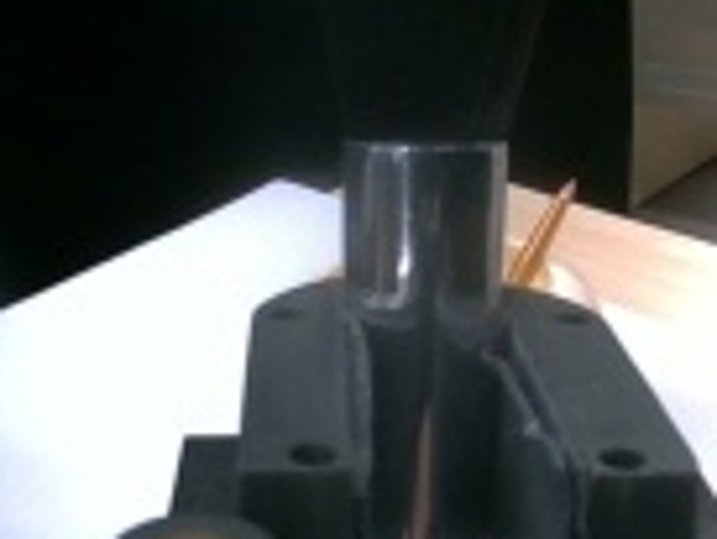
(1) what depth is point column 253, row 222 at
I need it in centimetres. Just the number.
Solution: 67.0
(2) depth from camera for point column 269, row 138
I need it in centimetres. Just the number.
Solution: 161.6
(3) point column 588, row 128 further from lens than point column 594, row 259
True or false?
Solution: True.
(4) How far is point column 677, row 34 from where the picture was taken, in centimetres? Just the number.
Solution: 175.9
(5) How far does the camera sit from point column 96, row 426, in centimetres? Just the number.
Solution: 50.1
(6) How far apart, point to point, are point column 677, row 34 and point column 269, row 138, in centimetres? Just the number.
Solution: 65.1
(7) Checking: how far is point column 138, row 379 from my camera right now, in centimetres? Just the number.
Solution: 52.8
